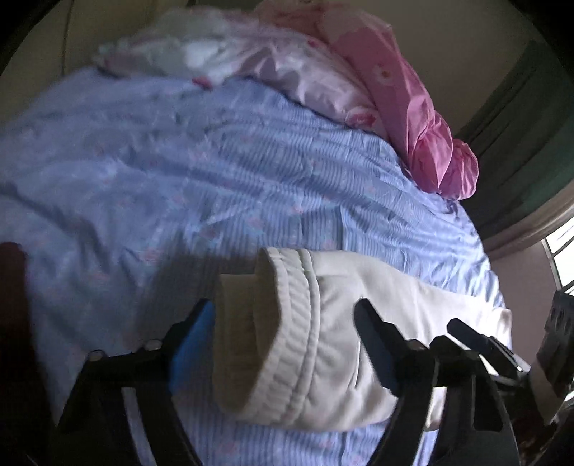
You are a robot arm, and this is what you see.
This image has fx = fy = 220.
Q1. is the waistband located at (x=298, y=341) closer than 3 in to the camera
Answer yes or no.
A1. No.

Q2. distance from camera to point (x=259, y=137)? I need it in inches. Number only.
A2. 11.3

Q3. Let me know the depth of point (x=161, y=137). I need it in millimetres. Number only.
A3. 234

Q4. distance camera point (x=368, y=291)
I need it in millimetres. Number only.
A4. 237

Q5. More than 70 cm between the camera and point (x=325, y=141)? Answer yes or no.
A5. No.

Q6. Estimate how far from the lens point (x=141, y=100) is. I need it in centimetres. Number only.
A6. 25.3

